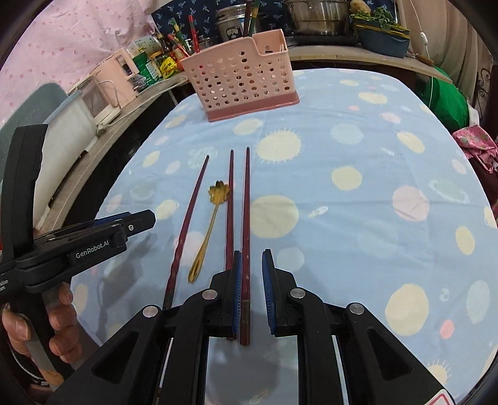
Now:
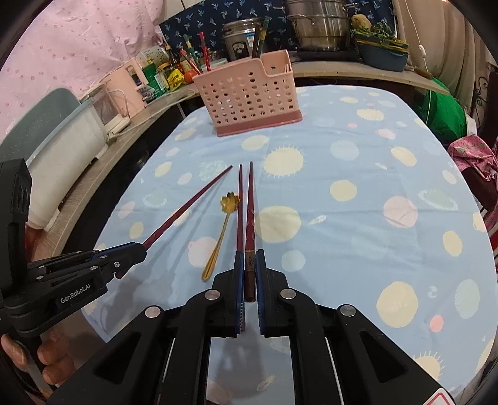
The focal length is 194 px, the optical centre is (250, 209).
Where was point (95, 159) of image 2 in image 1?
[84, 152]
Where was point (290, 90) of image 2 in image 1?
[286, 70]
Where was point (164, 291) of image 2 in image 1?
[150, 292]
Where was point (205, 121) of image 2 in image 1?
[196, 107]
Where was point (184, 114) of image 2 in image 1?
[176, 101]
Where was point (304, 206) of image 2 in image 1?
[303, 195]
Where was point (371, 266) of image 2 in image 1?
[380, 266]
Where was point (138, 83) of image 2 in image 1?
[129, 73]
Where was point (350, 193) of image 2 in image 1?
[355, 181]
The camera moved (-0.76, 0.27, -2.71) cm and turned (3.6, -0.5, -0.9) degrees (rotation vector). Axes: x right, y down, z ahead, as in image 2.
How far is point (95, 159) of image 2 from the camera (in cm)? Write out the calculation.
Match in image 1: (84, 152)
Lens distortion: too large to triangulate
Depth by eye ≈ 44.4 cm
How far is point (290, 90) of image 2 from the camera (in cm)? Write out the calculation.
Match in image 1: (286, 70)
Lens distortion: too large to triangulate
Depth by eye ≈ 29.9 cm
